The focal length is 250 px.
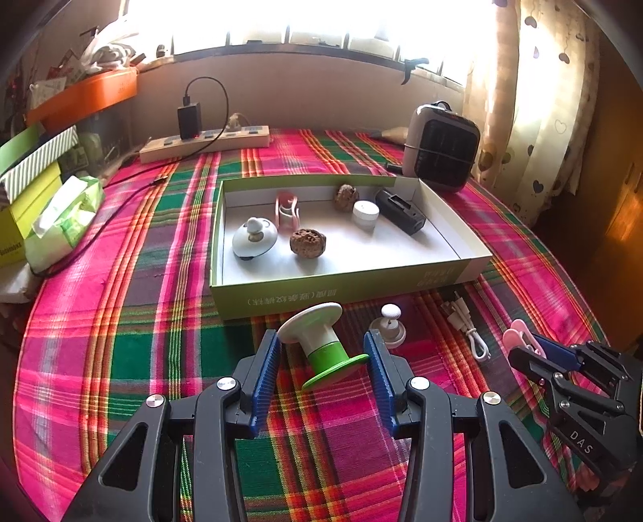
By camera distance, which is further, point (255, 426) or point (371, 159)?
point (371, 159)

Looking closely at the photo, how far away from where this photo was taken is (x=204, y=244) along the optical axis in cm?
21.1

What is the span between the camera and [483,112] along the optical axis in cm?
40.7

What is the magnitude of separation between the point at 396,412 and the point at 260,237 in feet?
0.525

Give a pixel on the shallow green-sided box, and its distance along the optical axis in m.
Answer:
[277, 299], 0.156 m

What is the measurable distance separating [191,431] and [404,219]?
0.843 feet

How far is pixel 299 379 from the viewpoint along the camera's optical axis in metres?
0.142

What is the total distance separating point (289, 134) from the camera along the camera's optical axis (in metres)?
0.472

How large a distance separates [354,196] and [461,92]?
0.632 m

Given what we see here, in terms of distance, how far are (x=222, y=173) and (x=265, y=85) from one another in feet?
1.039

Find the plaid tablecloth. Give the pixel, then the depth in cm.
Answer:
(120, 321), 14.5 cm

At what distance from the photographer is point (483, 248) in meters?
0.204

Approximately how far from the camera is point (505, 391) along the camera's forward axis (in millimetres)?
140

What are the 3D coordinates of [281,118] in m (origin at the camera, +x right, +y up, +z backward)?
(-0.095, 0.369, -0.503)

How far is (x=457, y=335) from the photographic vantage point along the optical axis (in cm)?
17.5

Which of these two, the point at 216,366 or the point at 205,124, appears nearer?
the point at 216,366

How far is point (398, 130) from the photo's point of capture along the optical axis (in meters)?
0.504

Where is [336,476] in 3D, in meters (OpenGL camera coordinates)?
(0.008, -0.112, -0.102)

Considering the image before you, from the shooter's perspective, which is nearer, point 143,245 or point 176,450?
point 176,450
